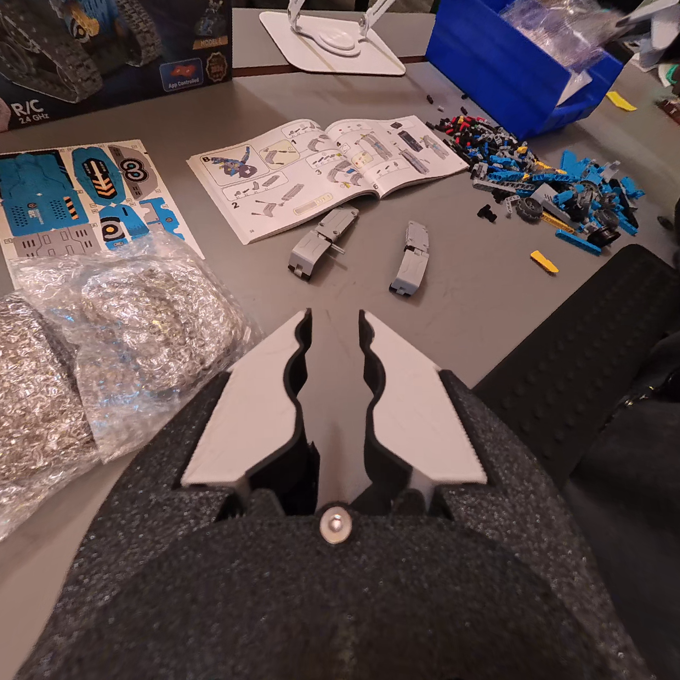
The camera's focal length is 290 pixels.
<question>Which is more close to camera, the spot at pixel [606, 646] or the spot at pixel [629, 554]?
a. the spot at pixel [606, 646] b. the spot at pixel [629, 554]</question>
<answer>a.</answer>
<question>Estimate the distance that separates the spot at pixel [408, 6] and the spot at pixel [588, 239].
a. 134.8 inches b. 58.8 inches c. 38.8 inches d. 89.0 inches</question>
<answer>a.</answer>
<question>how far the spot at pixel [629, 554] from the spot at pixel [145, 275]
a. 14.6 inches b. 9.3 inches c. 5.9 inches d. 23.0 inches</question>
<answer>a.</answer>
<question>the depth at the spot at pixel [408, 6]?
a. 97.1 inches b. 193.3 inches c. 48.8 inches d. 384.7 inches</question>
<answer>a.</answer>
<question>Give me the range from the camera to the spot at pixel [588, 239].
a. 25.0 inches b. 38.2 inches c. 10.8 inches d. 16.4 inches</question>
<answer>d.</answer>
<question>i need the depth for the spot at pixel [145, 275]
a. 12.3 inches b. 7.5 inches</question>
<answer>b.</answer>
<question>How much farther into the scene does the spot at pixel [534, 284] lie than the spot at pixel [319, 457]?
a. 5.6 inches b. 2.8 inches</question>
<answer>a.</answer>
<question>how far apart the spot at pixel [319, 457] and the spot at pixel [534, 284]
a. 13.2 inches b. 22.9 inches</question>
<answer>a.</answer>
